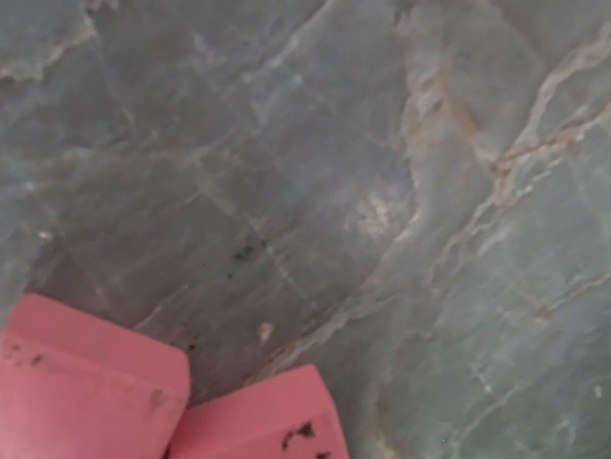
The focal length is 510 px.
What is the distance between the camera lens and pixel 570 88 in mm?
92

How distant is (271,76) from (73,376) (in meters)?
0.051

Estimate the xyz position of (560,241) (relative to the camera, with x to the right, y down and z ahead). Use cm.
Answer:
(4.8, 0.3, 9.9)

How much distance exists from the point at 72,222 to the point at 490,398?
8.7cm

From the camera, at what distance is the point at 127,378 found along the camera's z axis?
0.069 metres

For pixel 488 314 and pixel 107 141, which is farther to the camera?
pixel 488 314

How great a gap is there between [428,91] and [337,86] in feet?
0.050

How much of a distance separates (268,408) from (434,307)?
3.7 centimetres

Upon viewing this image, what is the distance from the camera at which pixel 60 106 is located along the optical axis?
7.5 centimetres

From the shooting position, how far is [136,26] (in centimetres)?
7.5

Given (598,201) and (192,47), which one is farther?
(598,201)

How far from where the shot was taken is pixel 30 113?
74 millimetres

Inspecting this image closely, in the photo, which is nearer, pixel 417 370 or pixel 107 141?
pixel 107 141

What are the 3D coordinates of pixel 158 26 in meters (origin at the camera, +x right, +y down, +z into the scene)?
(-0.021, -0.027, 0.075)

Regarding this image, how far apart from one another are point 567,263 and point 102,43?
0.293ft

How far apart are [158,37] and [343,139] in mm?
31

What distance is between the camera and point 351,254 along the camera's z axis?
0.296 ft

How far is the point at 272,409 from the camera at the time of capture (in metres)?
0.082

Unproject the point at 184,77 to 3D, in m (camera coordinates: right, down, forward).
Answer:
(-0.018, -0.021, 0.078)

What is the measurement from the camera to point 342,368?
0.095 meters

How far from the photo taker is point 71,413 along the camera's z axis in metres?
0.068
